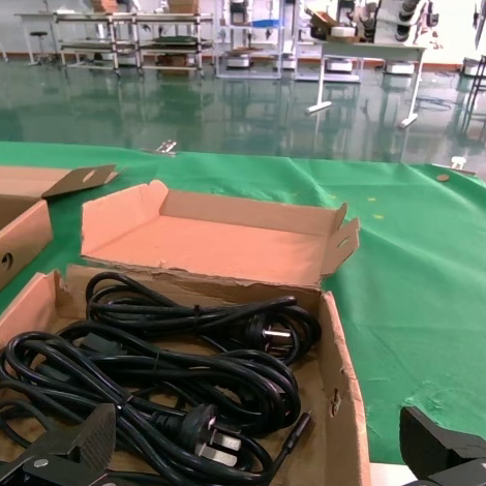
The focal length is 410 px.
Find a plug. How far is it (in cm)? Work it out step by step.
Pixel: (195, 433)
Endpoints: (154, 412), (241, 443)
Span in pixels = sqrt((241 - 154)^2 + (443 - 412)^2) = 92 px
True span ≈ 5.7 cm
Distance = focal length * true span / span in pixels = 410 * 5.7 / 92 = 25.4 cm
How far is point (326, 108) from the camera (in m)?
3.636
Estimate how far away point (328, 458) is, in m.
0.247
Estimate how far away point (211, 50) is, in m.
4.833
